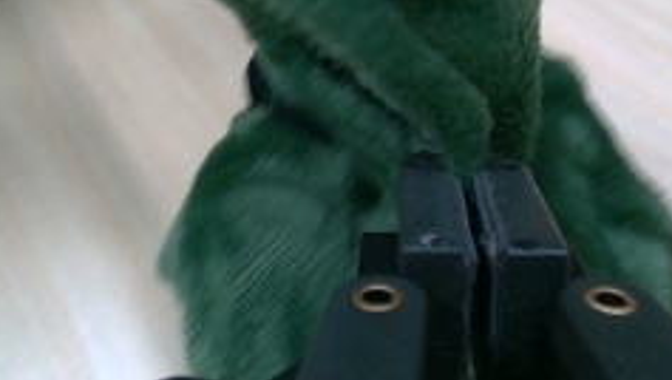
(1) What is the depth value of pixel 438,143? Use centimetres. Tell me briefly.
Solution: I'd say 9.6 centimeters.
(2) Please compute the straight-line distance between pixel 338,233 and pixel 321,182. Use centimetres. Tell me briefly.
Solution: The distance is about 1.1 centimeters.
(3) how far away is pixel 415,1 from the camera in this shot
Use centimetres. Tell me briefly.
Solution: I'd say 9.1 centimeters.
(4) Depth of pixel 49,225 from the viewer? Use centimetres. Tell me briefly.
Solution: Roughly 24.3 centimeters from the viewpoint.
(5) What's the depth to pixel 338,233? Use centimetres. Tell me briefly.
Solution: Its depth is about 12.3 centimeters.
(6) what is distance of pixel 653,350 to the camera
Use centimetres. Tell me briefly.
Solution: I'd say 5.9 centimeters.
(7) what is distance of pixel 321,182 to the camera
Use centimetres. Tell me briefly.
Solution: I'd estimate 12.6 centimeters.
